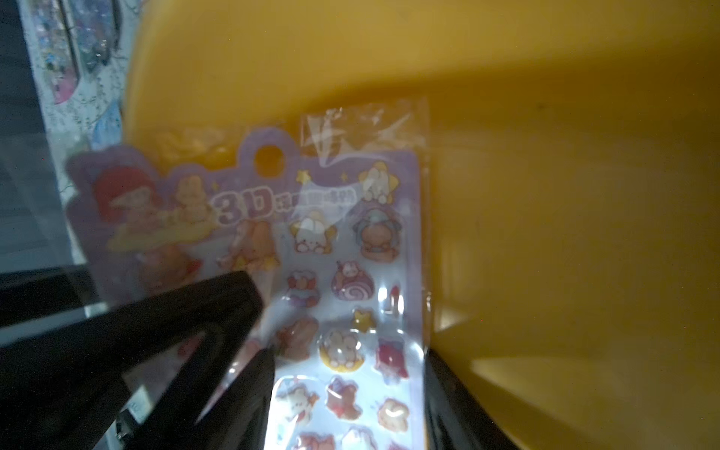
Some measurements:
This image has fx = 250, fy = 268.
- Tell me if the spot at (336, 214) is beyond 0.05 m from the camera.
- Yes
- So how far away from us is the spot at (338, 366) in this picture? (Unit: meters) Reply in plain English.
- The camera sees the spot at (338, 366) at a depth of 0.096 m.
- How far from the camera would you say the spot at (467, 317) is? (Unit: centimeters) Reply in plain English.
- The spot at (467, 317) sits 8.3 cm from the camera.
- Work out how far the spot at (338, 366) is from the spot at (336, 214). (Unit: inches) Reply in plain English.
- A string stretched from the spot at (338, 366) to the spot at (336, 214) would measure 2.1 in.
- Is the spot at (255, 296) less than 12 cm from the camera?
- Yes
